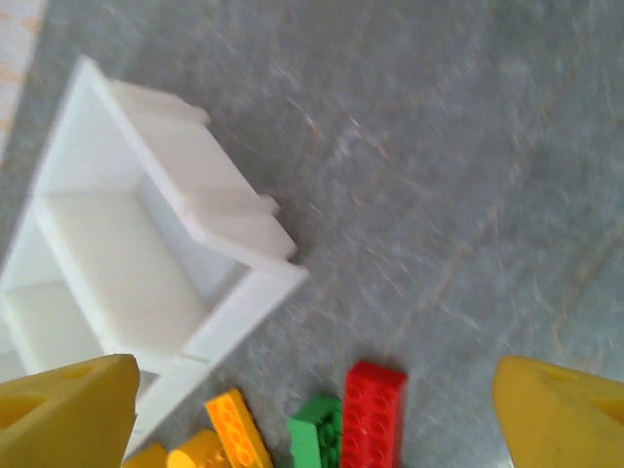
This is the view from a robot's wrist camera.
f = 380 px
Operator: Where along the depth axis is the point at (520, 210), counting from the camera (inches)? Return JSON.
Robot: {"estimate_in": 7.1}
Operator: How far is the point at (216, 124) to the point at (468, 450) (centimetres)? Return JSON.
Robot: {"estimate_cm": 26.4}
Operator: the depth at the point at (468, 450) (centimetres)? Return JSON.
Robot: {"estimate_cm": 20.6}
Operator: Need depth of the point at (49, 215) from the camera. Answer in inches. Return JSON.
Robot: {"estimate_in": 10.5}
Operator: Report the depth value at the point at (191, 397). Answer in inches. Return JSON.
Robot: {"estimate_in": 13.0}
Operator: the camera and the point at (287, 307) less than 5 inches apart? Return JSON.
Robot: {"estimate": false}
